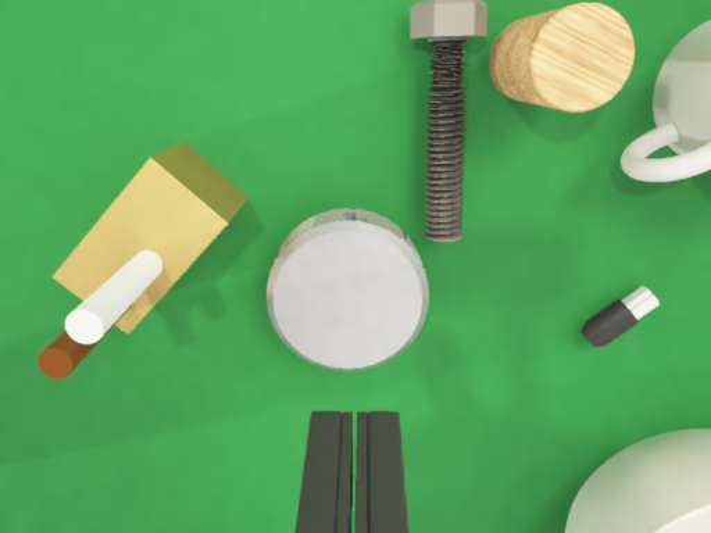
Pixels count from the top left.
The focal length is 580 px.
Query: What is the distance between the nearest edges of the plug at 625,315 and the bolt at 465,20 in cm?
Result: ~10 centimetres.
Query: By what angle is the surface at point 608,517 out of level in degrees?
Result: ~83°.
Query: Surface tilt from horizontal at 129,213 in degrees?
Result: ~0°.
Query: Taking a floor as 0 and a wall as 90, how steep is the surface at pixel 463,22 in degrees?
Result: ~0°.
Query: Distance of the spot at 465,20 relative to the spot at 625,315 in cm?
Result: ~18 centimetres.
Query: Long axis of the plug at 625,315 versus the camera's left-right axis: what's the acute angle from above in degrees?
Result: ~41°.
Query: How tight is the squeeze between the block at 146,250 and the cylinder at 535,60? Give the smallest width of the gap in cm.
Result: ~14 centimetres.
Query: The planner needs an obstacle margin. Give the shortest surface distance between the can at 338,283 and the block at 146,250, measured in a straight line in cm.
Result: ~3 centimetres.
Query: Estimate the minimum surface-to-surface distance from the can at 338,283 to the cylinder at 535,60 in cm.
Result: ~9 centimetres.
